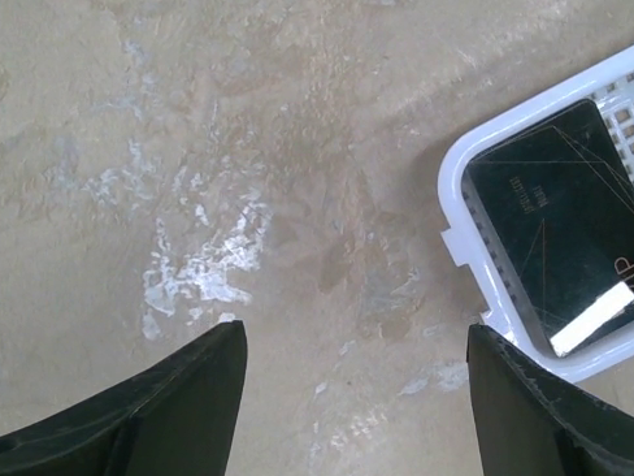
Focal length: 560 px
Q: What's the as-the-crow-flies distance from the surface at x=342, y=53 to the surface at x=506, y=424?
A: about 173 millimeters
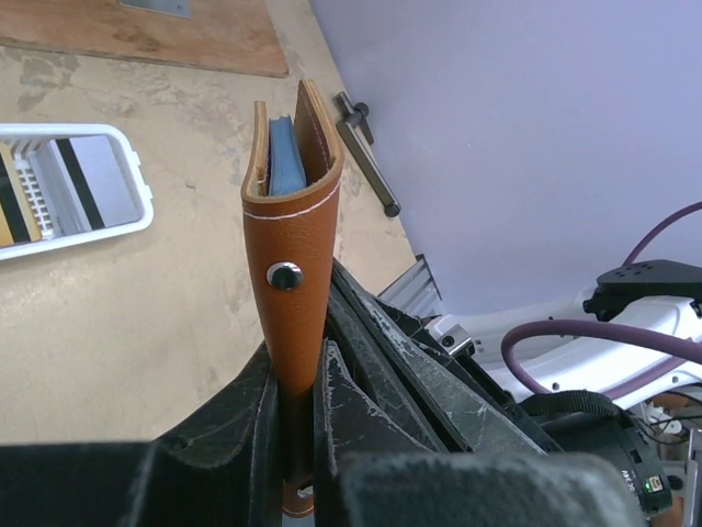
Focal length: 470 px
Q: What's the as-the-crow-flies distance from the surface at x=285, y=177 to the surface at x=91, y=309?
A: about 403 millimeters
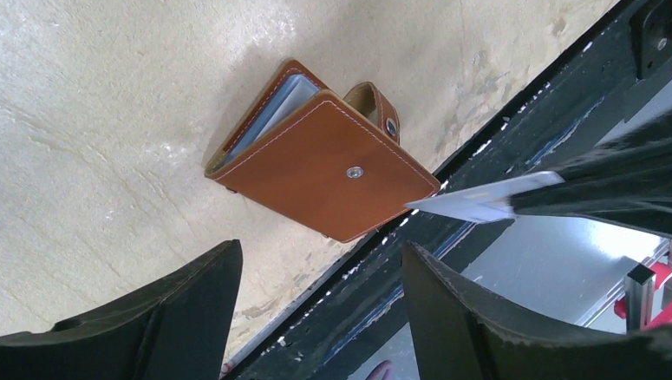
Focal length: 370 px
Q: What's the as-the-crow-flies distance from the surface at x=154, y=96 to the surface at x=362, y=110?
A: about 102 millimeters
